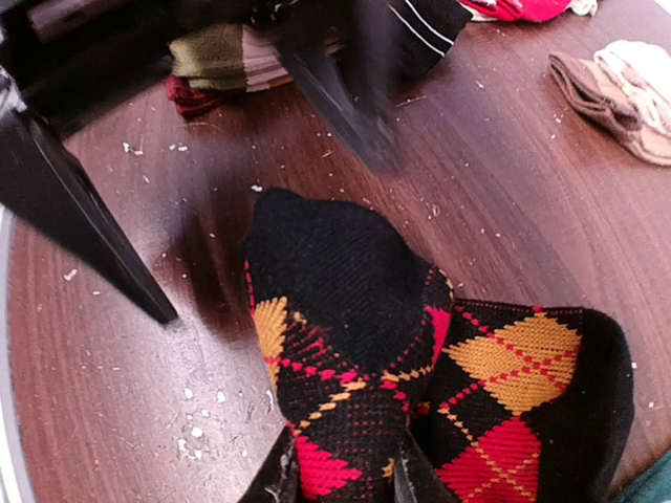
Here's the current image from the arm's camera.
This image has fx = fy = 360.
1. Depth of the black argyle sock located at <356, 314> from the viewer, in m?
0.078 m
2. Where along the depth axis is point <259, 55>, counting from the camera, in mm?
152 mm
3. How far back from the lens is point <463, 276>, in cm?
13.0 cm
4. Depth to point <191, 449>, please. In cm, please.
10.8 cm
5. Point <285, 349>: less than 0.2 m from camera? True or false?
True
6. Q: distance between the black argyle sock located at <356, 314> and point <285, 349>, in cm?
2.0 cm
